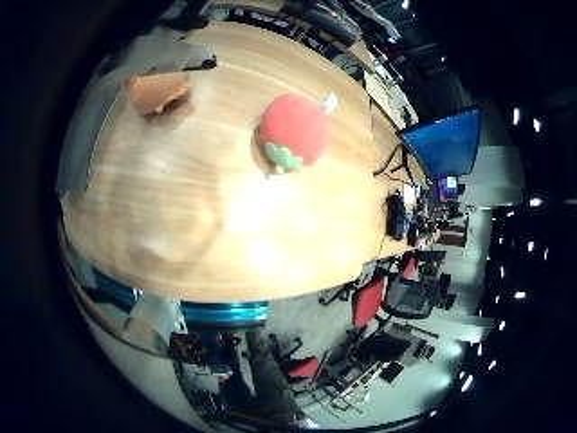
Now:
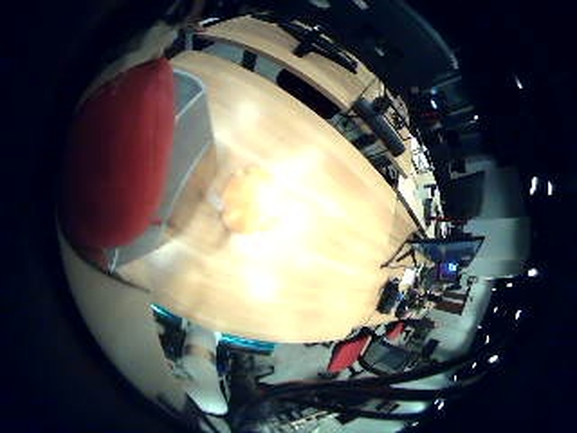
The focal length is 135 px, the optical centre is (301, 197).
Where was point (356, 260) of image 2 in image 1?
[334, 150]
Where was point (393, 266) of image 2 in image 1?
[389, 175]
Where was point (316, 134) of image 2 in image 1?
[243, 32]
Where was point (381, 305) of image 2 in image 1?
[390, 228]
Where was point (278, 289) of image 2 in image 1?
[215, 196]
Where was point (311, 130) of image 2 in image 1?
[237, 30]
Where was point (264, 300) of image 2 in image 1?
[197, 220]
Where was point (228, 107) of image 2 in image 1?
out of view
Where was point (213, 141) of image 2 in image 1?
out of view
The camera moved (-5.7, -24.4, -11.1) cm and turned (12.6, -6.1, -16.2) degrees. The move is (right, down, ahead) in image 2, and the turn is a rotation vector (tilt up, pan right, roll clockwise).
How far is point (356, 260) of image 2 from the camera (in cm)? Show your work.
Same point in image 1: (334, 150)
Lens distortion: too large to triangulate
Depth by eye ≈ 45.0 cm
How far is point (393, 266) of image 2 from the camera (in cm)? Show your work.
Same point in image 1: (389, 175)
Lens distortion: too large to triangulate
Depth by eye ≈ 63.9 cm
